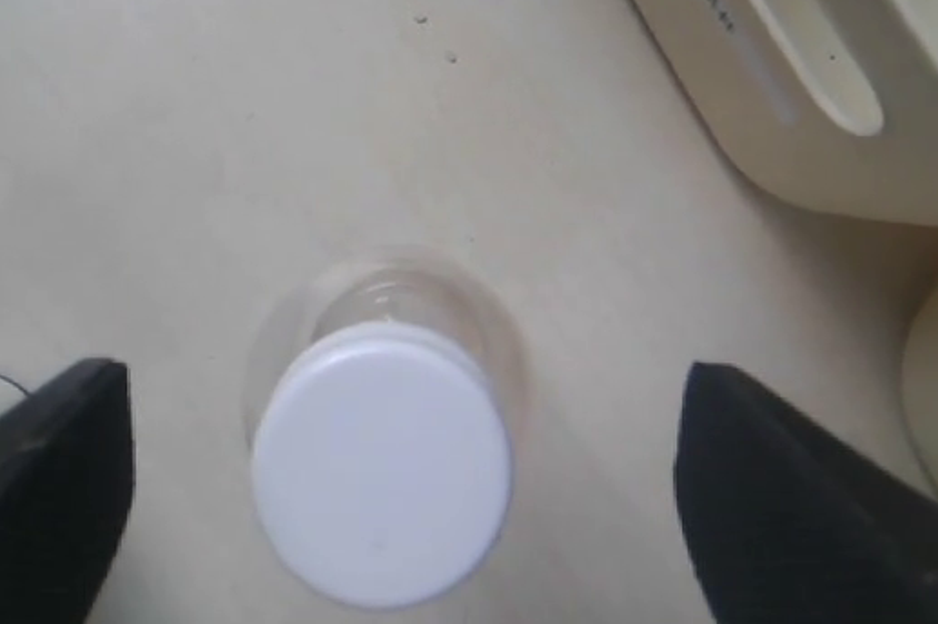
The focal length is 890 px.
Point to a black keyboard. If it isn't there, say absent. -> absent
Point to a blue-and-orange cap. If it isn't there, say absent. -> absent
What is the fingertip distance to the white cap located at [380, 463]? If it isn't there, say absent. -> ~0.5 inches
